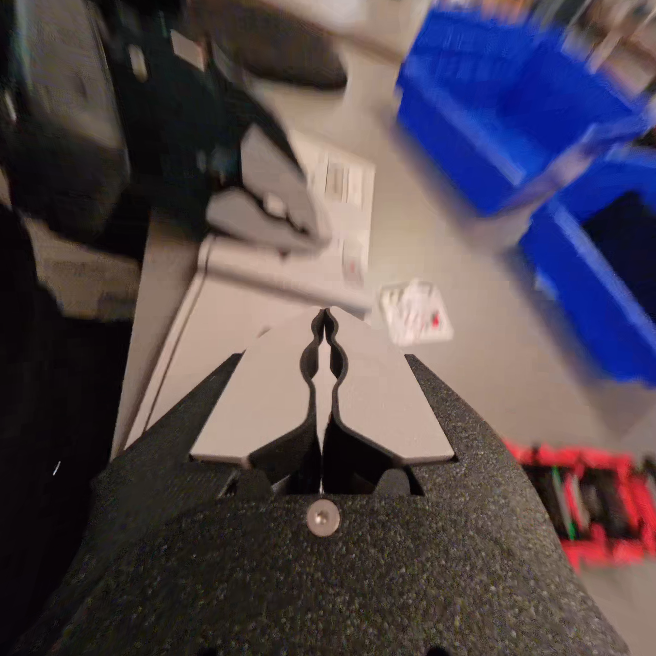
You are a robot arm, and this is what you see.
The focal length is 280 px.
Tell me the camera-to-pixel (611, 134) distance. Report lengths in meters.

0.277 m.

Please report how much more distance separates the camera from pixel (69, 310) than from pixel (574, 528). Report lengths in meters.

0.600 m.

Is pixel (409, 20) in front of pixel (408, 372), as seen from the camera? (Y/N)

N.

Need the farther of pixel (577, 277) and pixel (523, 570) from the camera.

Pixel (577, 277).

